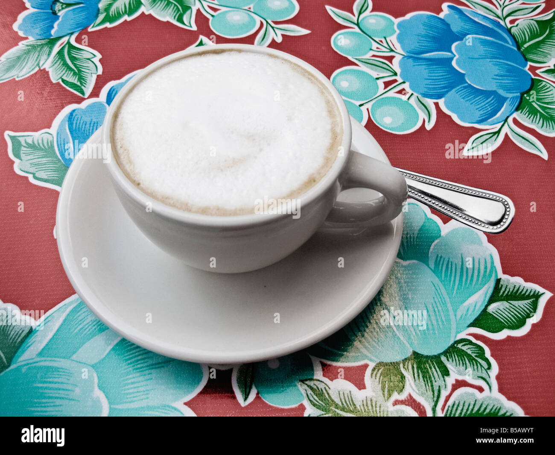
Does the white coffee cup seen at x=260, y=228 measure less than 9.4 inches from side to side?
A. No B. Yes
B. Yes
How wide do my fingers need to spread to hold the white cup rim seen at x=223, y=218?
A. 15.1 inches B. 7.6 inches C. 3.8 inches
C. 3.8 inches
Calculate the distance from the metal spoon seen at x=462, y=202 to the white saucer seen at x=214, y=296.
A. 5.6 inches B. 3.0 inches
A. 5.6 inches
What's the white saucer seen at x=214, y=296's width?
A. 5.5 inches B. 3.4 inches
A. 5.5 inches
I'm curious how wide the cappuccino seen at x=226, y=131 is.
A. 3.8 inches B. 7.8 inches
A. 3.8 inches
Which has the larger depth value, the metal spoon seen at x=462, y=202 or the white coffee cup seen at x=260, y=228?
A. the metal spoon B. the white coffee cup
A. the metal spoon
